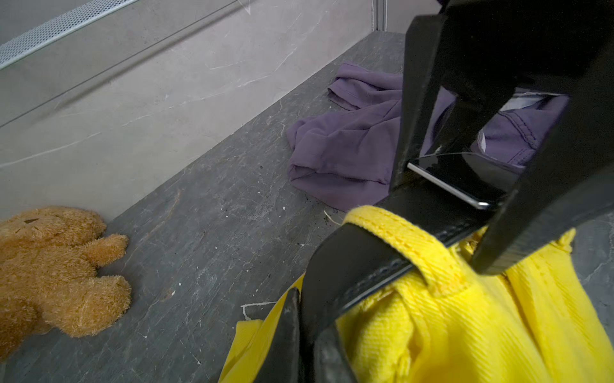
How much farther into the scene does point <137, 124> lie than point <338, 339>, in mm? Roughly is fine.
approx. 382 mm
ok so point <65, 359> and point <381, 217>, which one is further away from the camera in this shot
point <65, 359>
Point <171, 259> or point <354, 24>, farther from camera?
point <354, 24>
From the camera's point of view, is point <364, 169> more than 100 mm away? Yes or no?
yes
